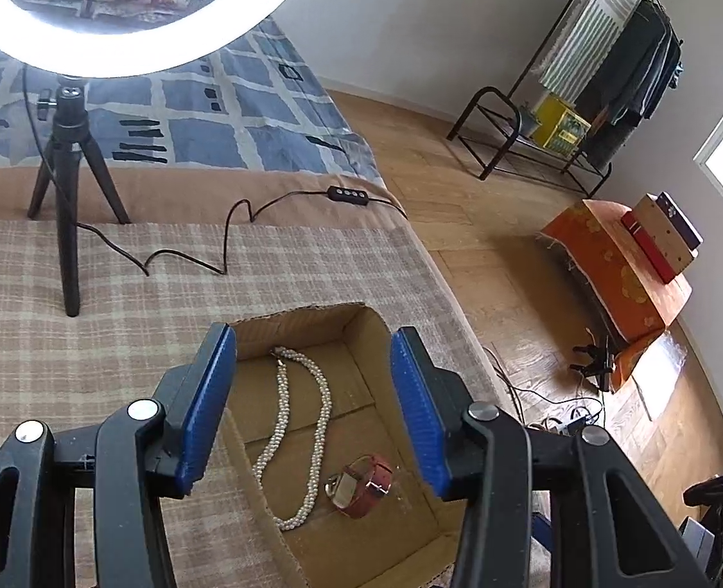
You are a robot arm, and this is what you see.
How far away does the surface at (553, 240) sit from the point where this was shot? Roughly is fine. 161 cm or so.
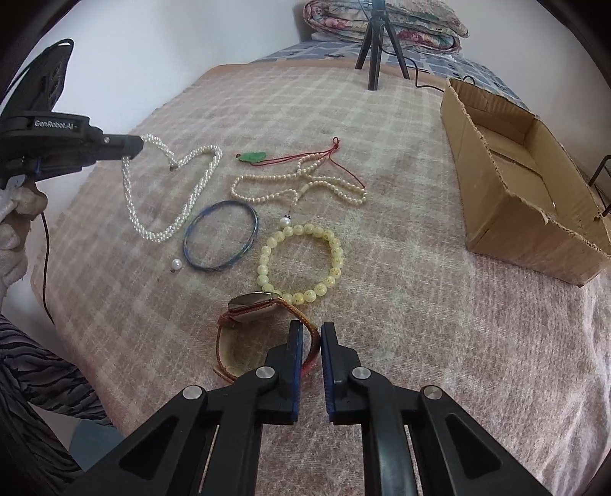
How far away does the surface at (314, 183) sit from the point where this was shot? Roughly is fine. 19 cm or so.
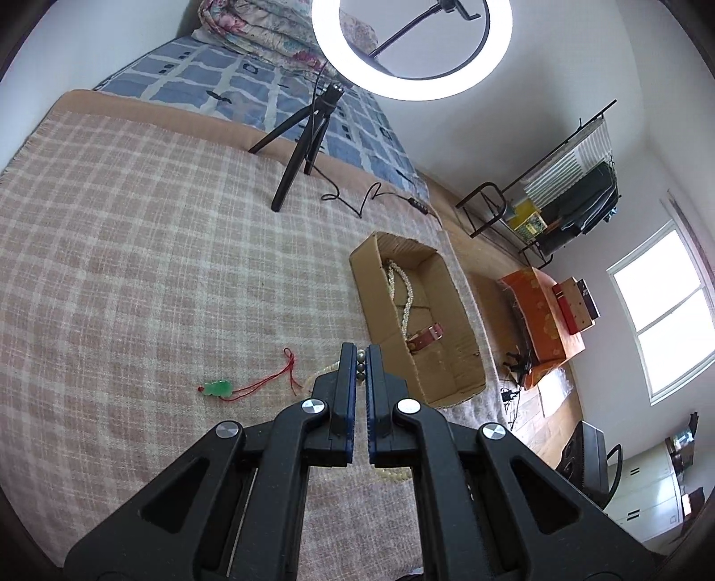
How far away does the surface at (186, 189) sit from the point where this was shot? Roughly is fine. 30 cm or so.
